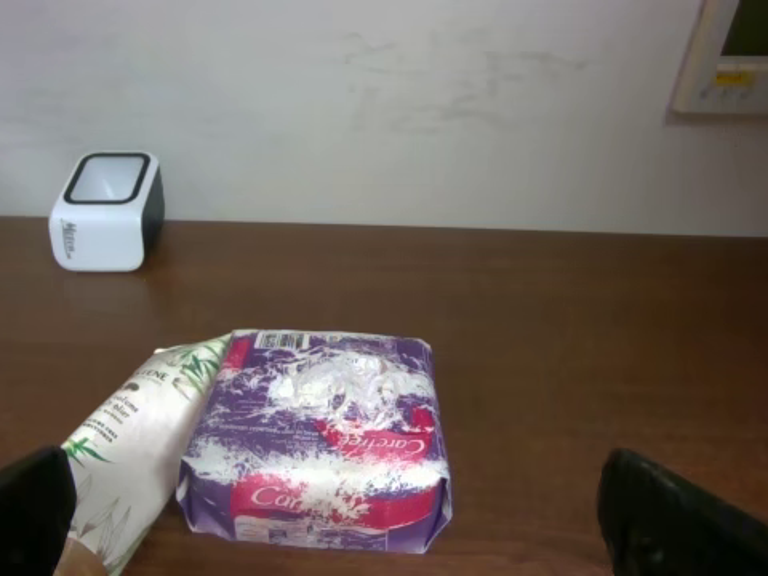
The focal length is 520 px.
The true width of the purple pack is 12.1 cm.
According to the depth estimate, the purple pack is 24.1 cm from the camera.
